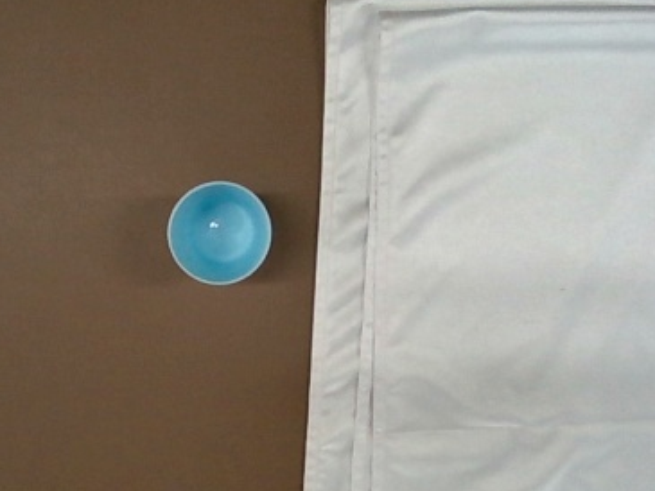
How far away from the viewer does the blue cup at pixel x=221, y=232 sit?
A. 57.7 in
B. 36.7 in
C. 23.3 in
-> C.
What distance is there between the point at x=304, y=36 and the point at x=169, y=379?
A. 12.3 in
B. 25.0 in
-> A.
Compute the depth of the point at x=445, y=310 in camera coordinates.
A. 24.2 in
B. 45.7 in
C. 12.8 in
D. 86.1 in
-> A.
